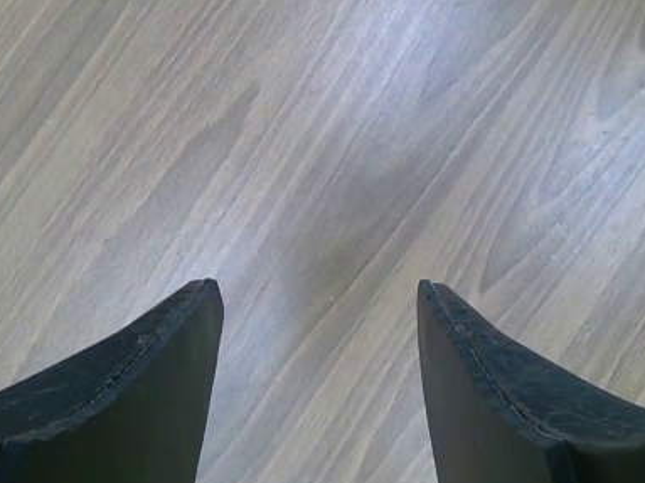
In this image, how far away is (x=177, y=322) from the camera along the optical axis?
0.115 metres

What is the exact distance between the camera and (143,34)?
0.928 feet

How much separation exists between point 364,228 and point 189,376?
17.0 centimetres

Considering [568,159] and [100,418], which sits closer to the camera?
[100,418]

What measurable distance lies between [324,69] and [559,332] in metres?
0.152

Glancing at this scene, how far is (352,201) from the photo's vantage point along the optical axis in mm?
282

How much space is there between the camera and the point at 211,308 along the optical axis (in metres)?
0.139

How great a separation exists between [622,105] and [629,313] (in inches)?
3.56

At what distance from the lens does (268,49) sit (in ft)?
0.925

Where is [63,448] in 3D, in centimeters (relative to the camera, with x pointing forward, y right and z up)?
(6.8, -2.6, -2.1)

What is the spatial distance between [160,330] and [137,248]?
0.596ft

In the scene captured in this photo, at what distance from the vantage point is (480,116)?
28.0 centimetres

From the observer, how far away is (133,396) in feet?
0.293

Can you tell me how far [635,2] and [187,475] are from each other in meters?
0.268

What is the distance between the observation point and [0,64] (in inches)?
11.21

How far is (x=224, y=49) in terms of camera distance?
0.926 ft

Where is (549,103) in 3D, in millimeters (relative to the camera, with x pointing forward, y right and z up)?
(279, 98, 60)

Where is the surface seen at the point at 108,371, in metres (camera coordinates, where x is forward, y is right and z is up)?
(0.094, -0.030, -0.018)

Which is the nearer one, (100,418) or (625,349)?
(100,418)

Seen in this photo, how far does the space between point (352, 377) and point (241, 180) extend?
0.097 meters

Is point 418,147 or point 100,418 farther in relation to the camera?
point 418,147
